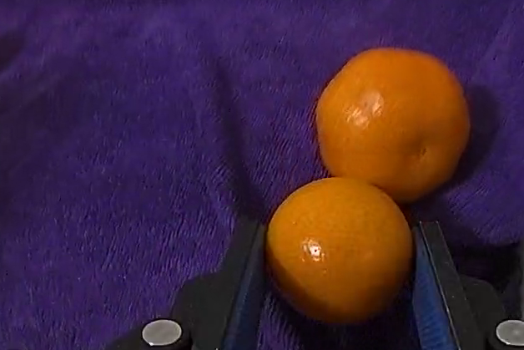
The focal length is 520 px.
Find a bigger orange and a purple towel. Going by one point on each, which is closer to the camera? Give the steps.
Bigger orange: pixel (395, 122), depth ≈ 12.7 cm
Purple towel: pixel (37, 209), depth ≈ 16.1 cm
Depths: 12.7 < 16.1
Answer: bigger orange
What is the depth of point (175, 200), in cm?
15.8
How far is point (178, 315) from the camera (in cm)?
8.3
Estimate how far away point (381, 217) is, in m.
0.11
